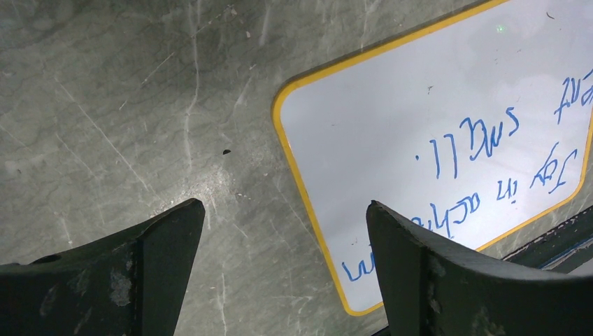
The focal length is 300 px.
To line up with the whiteboard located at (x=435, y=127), the gripper must shift right.
To be level with the whiteboard, the gripper must still advance 12.7cm.
